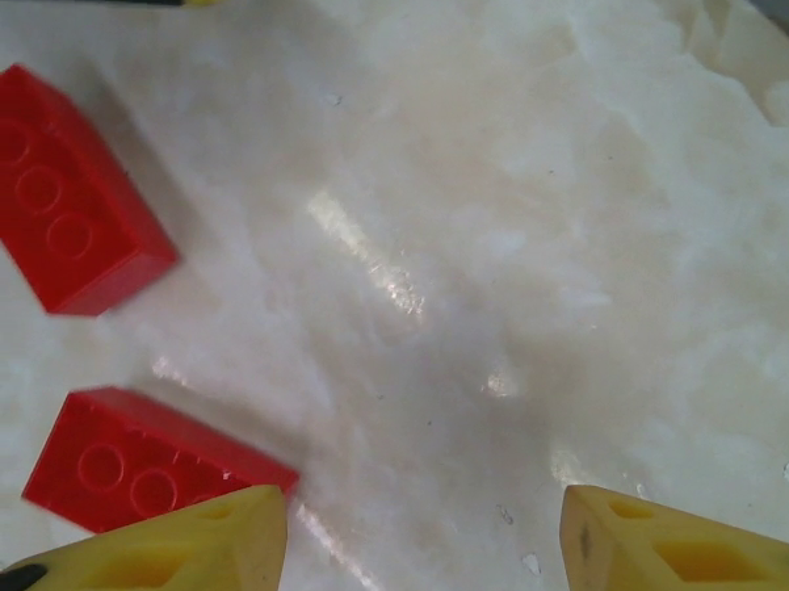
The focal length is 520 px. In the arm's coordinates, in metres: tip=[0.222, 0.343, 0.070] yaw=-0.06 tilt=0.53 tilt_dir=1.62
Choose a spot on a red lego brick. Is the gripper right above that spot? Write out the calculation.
Red lego brick: pixel (80, 231)
Where the gripper would land: (434, 449)
Offset right in the image ≈ -0.096 m
Offset up in the image ≈ 0.061 m
Image right, in the arm's axes = (cos(yaw), sin(yaw)) = (cos(-0.06), sin(-0.06)) = (0.998, -0.060)
Image up, in the arm's axes = (-sin(yaw), cos(yaw)) = (0.060, 0.998)
Move = offset right × image right + offset up × image up = -0.096 × (0.998, -0.060) + 0.061 × (0.060, 0.998) = (-0.092, 0.067) m
New position = tip + move = (0.222, 0.343) + (-0.092, 0.067) = (0.130, 0.410) m
Distance to move = √((-0.092)² + 0.067²) = 0.114 m
Lined up (within 0.02 m)? 0.114 ≥ 0.02, so no
